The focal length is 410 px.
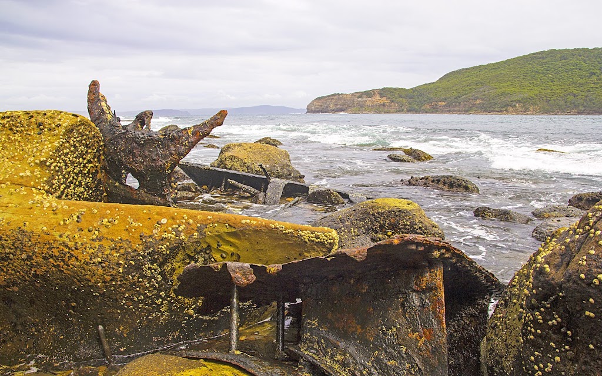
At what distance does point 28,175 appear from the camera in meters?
2.67

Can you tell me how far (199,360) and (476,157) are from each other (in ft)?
60.4

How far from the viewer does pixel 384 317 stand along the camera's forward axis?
211 centimetres

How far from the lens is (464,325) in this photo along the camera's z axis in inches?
98.8

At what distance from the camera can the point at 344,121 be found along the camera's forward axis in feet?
217

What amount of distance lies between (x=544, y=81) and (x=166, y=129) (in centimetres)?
9134

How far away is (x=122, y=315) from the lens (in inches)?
97.6

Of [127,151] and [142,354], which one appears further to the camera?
[127,151]

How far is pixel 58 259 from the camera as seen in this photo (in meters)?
2.35

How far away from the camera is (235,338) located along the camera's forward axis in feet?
7.32

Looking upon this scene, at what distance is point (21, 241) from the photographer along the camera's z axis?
2.35 metres

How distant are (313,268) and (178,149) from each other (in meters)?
2.08

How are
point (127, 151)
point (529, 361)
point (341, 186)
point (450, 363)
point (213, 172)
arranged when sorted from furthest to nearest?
point (341, 186)
point (213, 172)
point (127, 151)
point (450, 363)
point (529, 361)

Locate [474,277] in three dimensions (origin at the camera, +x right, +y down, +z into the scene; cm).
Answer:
(97, 50, 229)

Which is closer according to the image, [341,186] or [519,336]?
[519,336]

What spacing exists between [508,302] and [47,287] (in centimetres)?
259

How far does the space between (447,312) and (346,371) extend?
2.60 ft

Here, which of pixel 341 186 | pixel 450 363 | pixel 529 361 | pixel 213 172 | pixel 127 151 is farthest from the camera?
pixel 341 186

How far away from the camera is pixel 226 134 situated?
36.1 meters

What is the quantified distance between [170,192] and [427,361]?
8.84 ft

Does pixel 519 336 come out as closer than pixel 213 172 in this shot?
Yes

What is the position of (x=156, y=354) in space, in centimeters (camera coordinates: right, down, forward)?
(-71, 82, 203)

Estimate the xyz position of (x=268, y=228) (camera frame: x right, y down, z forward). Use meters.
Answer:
(-0.21, 0.26, 2.65)
